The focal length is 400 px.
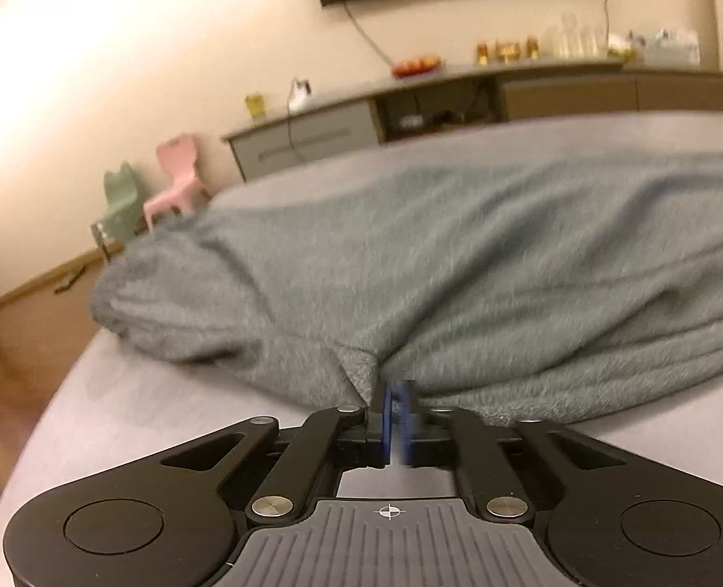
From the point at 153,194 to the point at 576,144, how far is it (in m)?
2.44

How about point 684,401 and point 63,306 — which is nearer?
point 684,401

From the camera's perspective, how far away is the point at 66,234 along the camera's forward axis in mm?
2471

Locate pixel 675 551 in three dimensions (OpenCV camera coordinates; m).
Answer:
(0.050, 0.042, 0.039)

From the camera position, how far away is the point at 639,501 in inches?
2.04

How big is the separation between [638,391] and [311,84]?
1.95 metres

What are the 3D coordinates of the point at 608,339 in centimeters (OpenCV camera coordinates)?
(12.5, 2.3, 17.4)

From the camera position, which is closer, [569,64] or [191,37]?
[569,64]

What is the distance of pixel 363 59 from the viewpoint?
5.369 ft

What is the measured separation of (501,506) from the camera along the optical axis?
5.9cm

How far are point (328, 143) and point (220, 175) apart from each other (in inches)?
34.20

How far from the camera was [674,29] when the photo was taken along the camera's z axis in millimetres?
1183

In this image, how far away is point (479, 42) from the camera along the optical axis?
4.923 ft

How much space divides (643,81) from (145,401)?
1.80m

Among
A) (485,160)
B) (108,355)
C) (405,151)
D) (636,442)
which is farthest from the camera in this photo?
(405,151)

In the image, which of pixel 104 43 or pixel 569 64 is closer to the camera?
pixel 569 64

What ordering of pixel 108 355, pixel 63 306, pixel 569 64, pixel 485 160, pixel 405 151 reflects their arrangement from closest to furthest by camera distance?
pixel 108 355 → pixel 485 160 → pixel 405 151 → pixel 569 64 → pixel 63 306

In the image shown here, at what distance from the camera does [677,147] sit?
1.179ft

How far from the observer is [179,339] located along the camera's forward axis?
10.36 inches

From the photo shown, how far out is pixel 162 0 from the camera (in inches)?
58.97

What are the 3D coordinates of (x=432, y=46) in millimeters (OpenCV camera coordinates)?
(298, -1130, 1548)

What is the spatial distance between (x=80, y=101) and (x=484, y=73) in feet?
7.71

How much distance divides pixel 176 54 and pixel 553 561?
2.35 m
